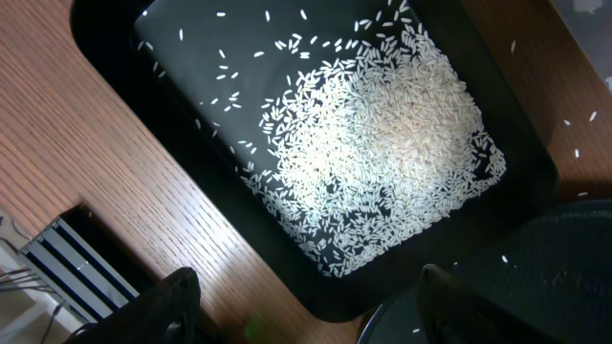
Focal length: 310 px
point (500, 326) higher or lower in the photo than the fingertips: lower
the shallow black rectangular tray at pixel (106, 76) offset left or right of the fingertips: 12.2 cm to the left
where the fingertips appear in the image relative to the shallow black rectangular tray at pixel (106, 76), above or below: below
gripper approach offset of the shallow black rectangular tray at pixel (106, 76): 12.3 cm
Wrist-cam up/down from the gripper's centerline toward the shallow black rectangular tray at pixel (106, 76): up
